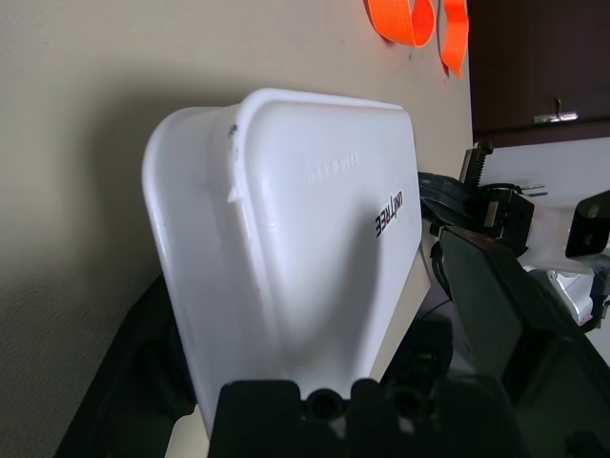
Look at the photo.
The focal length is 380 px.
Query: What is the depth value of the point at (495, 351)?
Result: 8.5 cm.
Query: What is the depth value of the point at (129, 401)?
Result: 7.0 cm.
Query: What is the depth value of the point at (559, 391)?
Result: 7.1 cm.
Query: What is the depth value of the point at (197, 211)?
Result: 7.3 cm.
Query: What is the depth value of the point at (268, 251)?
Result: 7.3 cm.
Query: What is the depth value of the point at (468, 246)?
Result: 10.5 cm.
